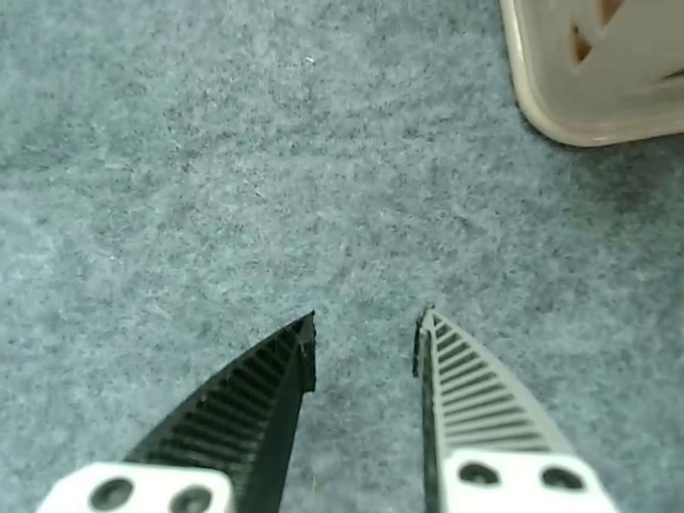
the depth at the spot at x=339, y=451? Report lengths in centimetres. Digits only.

13

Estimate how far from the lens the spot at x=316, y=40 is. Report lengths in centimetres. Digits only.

14

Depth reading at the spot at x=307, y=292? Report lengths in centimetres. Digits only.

13

